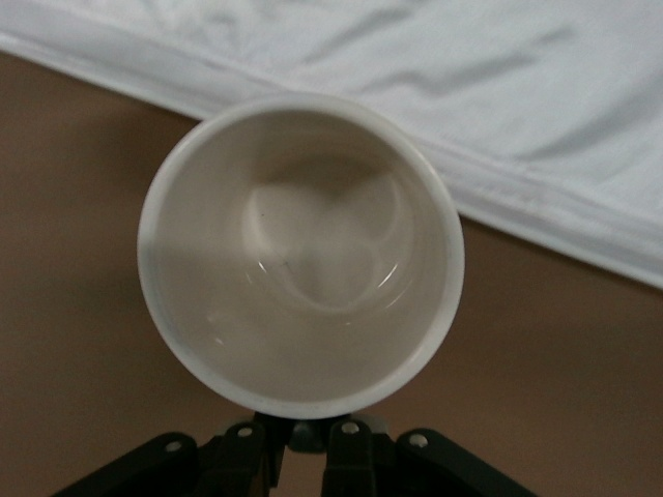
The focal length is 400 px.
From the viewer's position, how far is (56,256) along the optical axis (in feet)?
1.043

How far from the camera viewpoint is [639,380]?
282mm

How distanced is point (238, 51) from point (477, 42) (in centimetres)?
16.4

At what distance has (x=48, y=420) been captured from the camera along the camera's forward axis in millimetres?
345

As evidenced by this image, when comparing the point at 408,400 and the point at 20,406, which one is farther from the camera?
the point at 20,406

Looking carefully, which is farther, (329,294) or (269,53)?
(269,53)

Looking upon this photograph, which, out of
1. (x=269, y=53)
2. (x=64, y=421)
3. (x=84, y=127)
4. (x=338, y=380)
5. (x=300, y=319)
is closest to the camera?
(x=338, y=380)

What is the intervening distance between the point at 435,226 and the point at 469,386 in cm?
21.2

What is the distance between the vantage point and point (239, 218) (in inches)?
7.14

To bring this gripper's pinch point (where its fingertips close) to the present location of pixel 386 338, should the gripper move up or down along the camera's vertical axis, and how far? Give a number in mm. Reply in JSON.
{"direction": "up", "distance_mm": 26}

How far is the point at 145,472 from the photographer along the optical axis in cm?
9.8

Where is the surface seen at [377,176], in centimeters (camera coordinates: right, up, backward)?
(2.0, 3.4, -18.4)

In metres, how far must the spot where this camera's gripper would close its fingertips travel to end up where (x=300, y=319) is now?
0.039

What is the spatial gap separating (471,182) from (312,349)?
0.177 meters

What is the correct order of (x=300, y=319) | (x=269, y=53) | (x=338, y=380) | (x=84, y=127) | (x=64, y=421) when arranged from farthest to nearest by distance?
(x=64, y=421) → (x=84, y=127) → (x=269, y=53) → (x=300, y=319) → (x=338, y=380)

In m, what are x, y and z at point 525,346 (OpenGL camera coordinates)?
(0.140, -0.070, -0.290)

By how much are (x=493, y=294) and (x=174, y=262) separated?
0.230 m

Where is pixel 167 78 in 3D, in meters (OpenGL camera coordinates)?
(-0.122, 0.126, -0.290)

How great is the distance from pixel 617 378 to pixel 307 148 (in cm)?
27.9

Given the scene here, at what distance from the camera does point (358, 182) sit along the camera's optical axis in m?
0.188

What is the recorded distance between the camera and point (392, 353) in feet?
0.450

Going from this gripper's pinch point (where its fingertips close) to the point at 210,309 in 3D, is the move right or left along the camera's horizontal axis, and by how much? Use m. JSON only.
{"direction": "left", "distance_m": 0.035}

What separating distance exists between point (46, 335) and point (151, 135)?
0.191 meters

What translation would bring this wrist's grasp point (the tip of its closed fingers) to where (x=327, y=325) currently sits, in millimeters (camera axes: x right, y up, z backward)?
(8, 24, -28)

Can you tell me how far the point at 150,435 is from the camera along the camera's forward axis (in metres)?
0.325

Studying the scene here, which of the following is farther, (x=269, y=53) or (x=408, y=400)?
(x=408, y=400)

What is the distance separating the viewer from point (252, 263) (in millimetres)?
190
